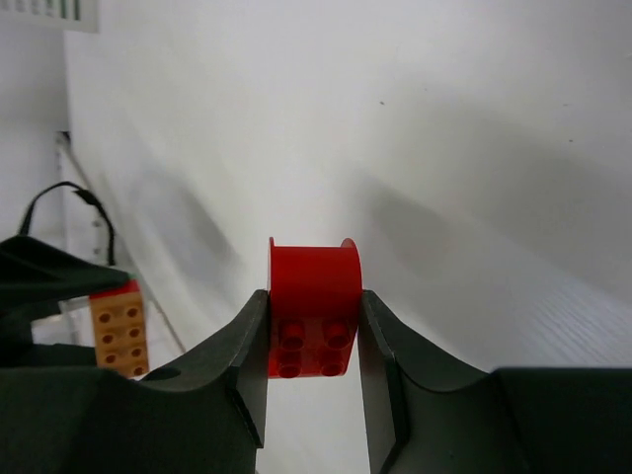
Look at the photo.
Which is at a greater distance from the camera, point (x=583, y=138) or point (x=66, y=46)?
Point (x=66, y=46)
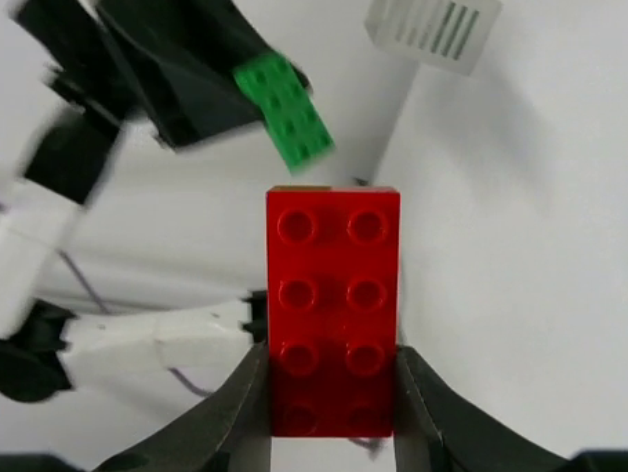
Which is at a greater distance from the camera, point (x=431, y=298) or point (x=530, y=29)?
Point (x=431, y=298)
